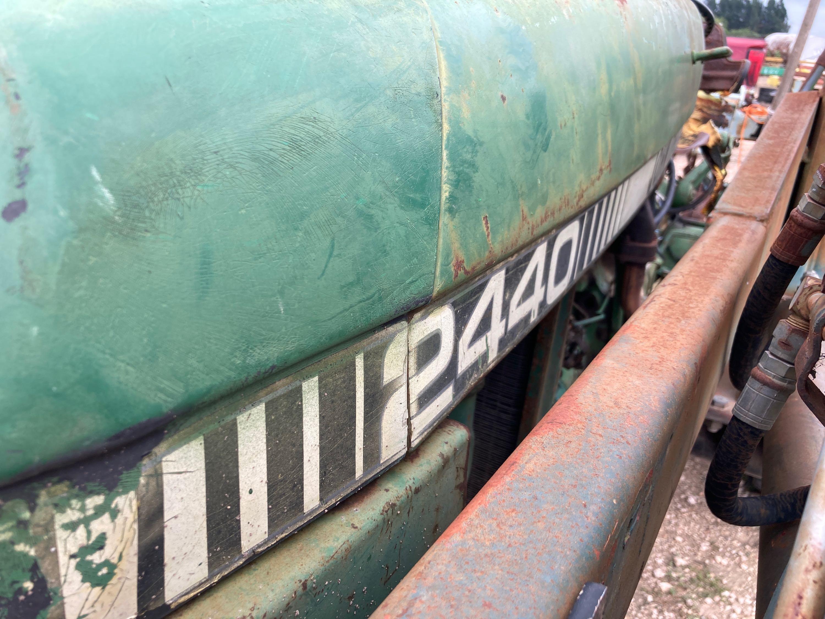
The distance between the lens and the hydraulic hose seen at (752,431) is 29 inches.
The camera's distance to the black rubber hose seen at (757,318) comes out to 34 inches.
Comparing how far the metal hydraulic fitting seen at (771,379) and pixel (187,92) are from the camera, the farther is the metal hydraulic fitting seen at (771,379).
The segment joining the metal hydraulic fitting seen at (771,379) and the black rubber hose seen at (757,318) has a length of 7 inches.
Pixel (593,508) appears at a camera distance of 21 inches.
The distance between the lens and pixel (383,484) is 23 inches.
